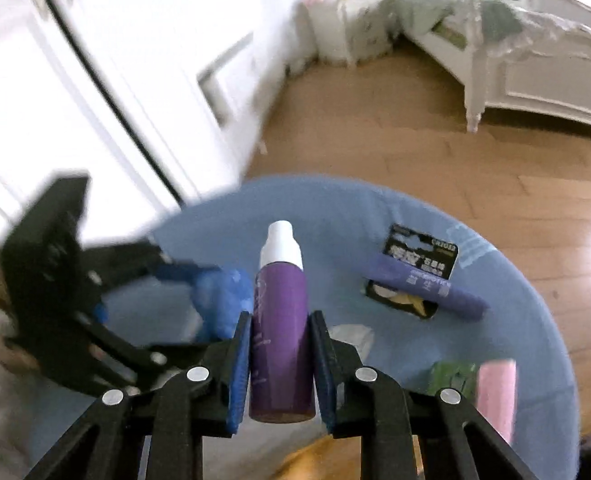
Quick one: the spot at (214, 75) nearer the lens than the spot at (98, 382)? nope
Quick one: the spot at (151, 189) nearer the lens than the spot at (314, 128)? yep
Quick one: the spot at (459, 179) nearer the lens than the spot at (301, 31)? yep
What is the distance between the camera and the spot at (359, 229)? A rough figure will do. 25 centimetres
